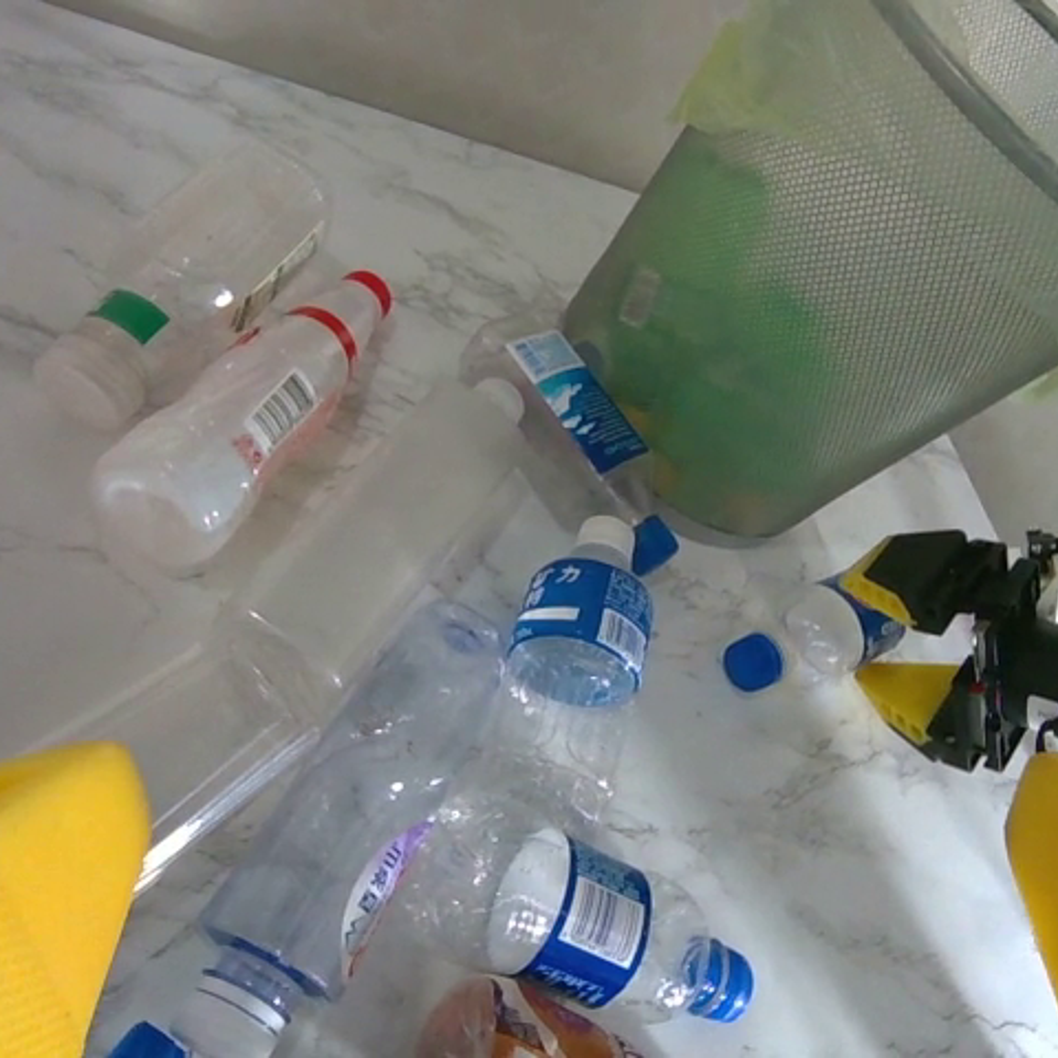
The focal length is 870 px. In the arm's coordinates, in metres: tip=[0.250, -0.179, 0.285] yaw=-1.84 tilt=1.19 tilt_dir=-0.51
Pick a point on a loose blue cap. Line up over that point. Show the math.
Loose blue cap: at (752, 660)
Spot straight below the gripper: (153, 1004)
Offset right in the image: about 0.261 m
Offset up in the image: about 0.187 m
Image right, in the arm's axes = (cos(yaw), sin(yaw)) = (cos(-1.84), sin(-1.84)) = (-0.266, -0.964)
Image up, in the arm's axes = (-sin(yaw), cos(yaw)) = (0.964, -0.266)
Move = offset right * image right + offset up * image up = 0.261 * (-0.266, -0.964) + 0.187 * (0.964, -0.266) = (0.111, -0.301) m
Goal = tip + move = (0.250, -0.179) + (0.111, -0.301) = (0.361, -0.480) m
Distance to move = sqrt(0.111^2 + (-0.301)^2) = 0.321 m
Already lined up (within 0.02 m)? 0.321 >= 0.02, so no
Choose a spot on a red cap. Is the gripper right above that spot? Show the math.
Red cap: at (373, 289)
Spot straight below the gripper: (153, 1004)
Offset right in the image: about 0.012 m
Offset up in the image: about 0.336 m
Image right, in the arm's axes = (cos(yaw), sin(yaw)) = (cos(-1.84), sin(-1.84)) = (-0.266, -0.964)
Image up, in the arm's axes = (-sin(yaw), cos(yaw)) = (0.964, -0.266)
Move = offset right * image right + offset up * image up = 0.012 * (-0.266, -0.964) + 0.336 * (0.964, -0.266) = (0.321, -0.101) m
Goal = tip + move = (0.250, -0.179) + (0.321, -0.101) = (0.571, -0.280) m
Distance to move = sqrt(0.321^2 + (-0.101)^2) = 0.337 m
Lined up (within 0.02 m)? 0.337 >= 0.02, so no
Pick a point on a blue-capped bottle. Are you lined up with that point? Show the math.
Blue-capped bottle: at (594, 915)
Spot straight below the gripper: (153, 1004)
Offset right in the image: about 0.139 m
Offset up in the image: about 0.036 m
Image right, in the arm's axes = (cos(yaw), sin(yaw)) = (cos(-1.84), sin(-1.84)) = (-0.266, -0.964)
Image up, in the arm's axes = (-sin(yaw), cos(yaw)) = (0.964, -0.266)
Move = offset right * image right + offset up * image up = 0.139 * (-0.266, -0.964) + 0.036 * (0.964, -0.266) = (-0.002, -0.144) m
Goal = tip + move = (0.250, -0.179) + (-0.002, -0.144) = (0.248, -0.323) m
Distance to move = sqrt((-0.002)^2 + (-0.144)^2) = 0.144 m
Lined up (within 0.02 m)? 0.144 >= 0.02, so no
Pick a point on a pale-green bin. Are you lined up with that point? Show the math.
Pale-green bin: at (858, 287)
Spot straight below the gripper: (153, 1004)
Offset right in the image: about 0.184 m
Offset up in the image: about 0.275 m
Image right, in the arm's axes = (cos(yaw), sin(yaw)) = (cos(-1.84), sin(-1.84)) = (-0.266, -0.964)
Image up, in the arm's axes = (-sin(yaw), cos(yaw)) = (0.964, -0.266)
Move = offset right * image right + offset up * image up = 0.184 * (-0.266, -0.964) + 0.275 * (0.964, -0.266) = (0.216, -0.251) m
Goal = tip + move = (0.250, -0.179) + (0.216, -0.251) = (0.466, -0.430) m
Distance to move = sqrt(0.216^2 + (-0.251)^2) = 0.331 m
Lined up (within 0.02 m)? 0.331 >= 0.02, so no
